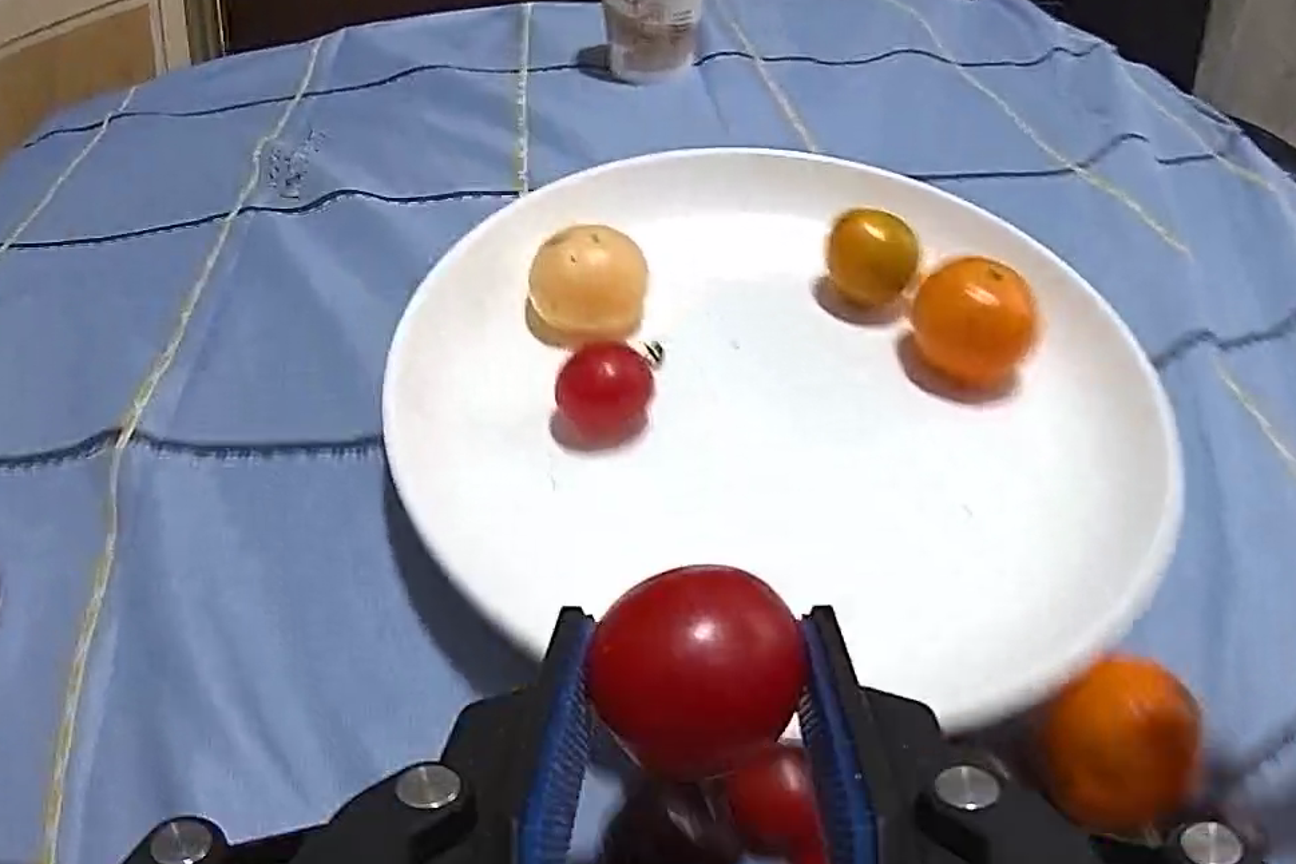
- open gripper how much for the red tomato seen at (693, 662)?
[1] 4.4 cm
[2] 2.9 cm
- 2
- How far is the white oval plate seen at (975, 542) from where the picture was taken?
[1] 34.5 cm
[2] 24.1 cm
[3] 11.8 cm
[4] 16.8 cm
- 2
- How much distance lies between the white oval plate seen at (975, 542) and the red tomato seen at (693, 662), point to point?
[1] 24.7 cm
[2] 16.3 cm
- 2
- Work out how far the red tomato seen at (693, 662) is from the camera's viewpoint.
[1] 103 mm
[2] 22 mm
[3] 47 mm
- 1
